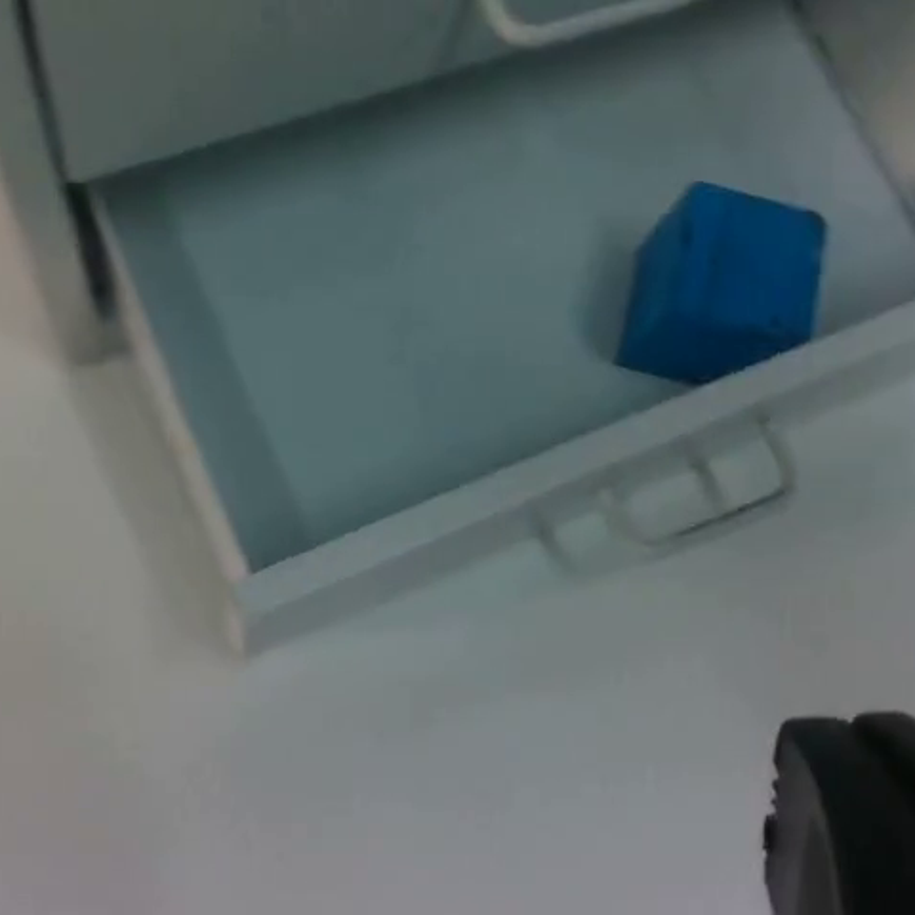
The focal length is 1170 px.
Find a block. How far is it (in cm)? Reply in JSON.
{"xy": [721, 281], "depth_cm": 38.7}
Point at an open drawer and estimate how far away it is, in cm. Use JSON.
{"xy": [403, 553], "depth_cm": 33.2}
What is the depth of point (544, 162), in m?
0.45
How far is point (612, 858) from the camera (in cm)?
37.1
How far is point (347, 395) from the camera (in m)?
0.41
